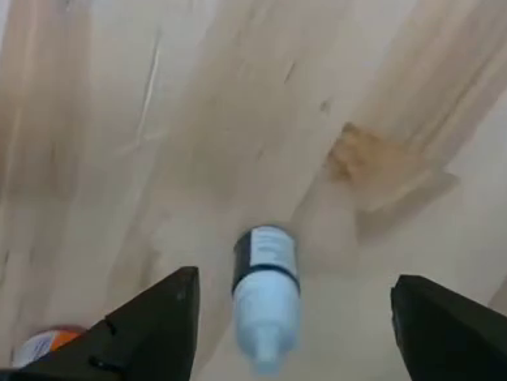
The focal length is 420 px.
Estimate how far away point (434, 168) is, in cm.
12.3
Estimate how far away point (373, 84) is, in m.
0.112
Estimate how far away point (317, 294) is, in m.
0.143
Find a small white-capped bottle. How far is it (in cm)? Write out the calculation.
Location: (265, 286)
Opposite edges: (233, 300), (299, 300)
Size in pixels = 299 - 233 = 66 px
Real size ≈ 1.7 cm
Depth = focal length * real size / size in pixels = 420 * 1.7 / 66 = 10.8 cm
